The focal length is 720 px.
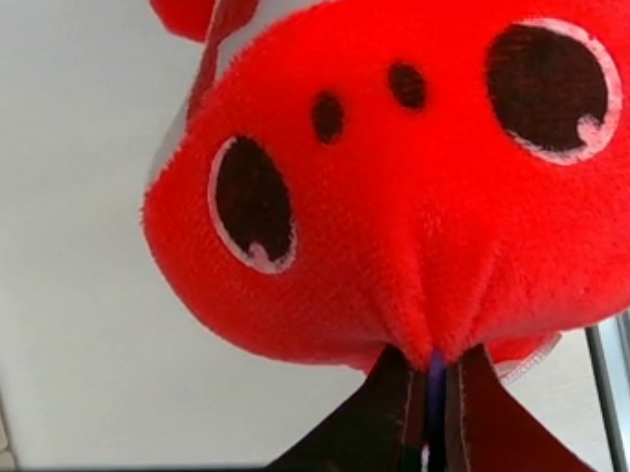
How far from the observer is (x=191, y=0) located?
0.641 ft

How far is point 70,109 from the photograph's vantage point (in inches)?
15.55

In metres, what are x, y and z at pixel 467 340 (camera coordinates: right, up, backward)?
(0.025, -0.017, -0.113)

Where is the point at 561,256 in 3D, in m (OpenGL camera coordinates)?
(0.039, -0.003, -0.110)

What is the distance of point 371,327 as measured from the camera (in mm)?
117

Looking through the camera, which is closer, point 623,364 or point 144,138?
point 623,364

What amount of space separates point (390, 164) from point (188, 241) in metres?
0.041

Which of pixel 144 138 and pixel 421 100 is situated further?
pixel 144 138

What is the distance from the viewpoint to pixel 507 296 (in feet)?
0.365

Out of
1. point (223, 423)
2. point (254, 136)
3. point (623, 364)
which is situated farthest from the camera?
point (223, 423)

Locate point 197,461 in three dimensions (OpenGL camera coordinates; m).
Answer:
(-0.060, -0.117, -0.381)

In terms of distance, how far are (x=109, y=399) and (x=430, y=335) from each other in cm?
31.0

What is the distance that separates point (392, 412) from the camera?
3.75 inches

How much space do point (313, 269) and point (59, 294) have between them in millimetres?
305

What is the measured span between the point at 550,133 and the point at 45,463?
35.9cm

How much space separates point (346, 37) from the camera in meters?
0.114

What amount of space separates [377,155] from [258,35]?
30 mm

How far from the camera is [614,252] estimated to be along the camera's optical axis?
0.112m

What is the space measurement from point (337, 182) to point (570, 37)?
4.3cm

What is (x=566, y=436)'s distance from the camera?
1.153 ft

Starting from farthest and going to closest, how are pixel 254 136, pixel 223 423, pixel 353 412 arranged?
pixel 223 423 > pixel 254 136 > pixel 353 412

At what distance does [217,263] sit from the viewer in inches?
5.04

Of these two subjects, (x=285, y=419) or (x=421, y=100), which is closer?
(x=421, y=100)
